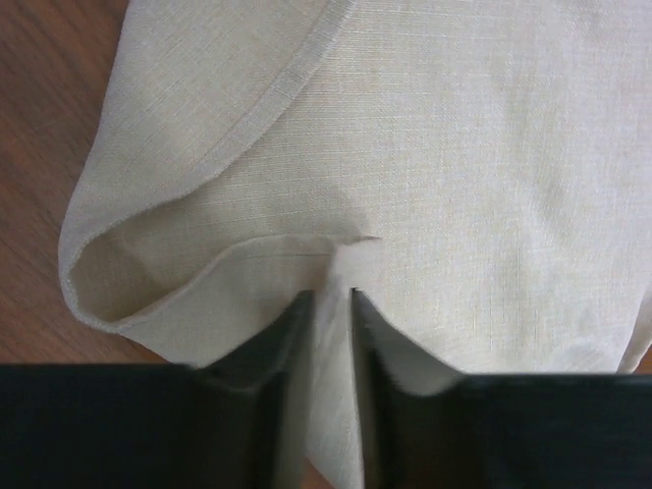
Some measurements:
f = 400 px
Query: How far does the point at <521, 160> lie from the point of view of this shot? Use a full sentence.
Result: The depth of the point at <521, 160> is 8.8 in.
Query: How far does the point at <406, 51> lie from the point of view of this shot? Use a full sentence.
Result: The depth of the point at <406, 51> is 7.2 in.
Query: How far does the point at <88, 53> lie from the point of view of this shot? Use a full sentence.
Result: The depth of the point at <88, 53> is 5.5 in.
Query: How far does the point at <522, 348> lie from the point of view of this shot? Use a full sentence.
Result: The depth of the point at <522, 348> is 9.8 in.
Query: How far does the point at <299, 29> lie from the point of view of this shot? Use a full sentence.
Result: The depth of the point at <299, 29> is 6.4 in.
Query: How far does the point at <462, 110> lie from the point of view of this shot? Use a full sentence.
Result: The depth of the point at <462, 110> is 7.9 in.
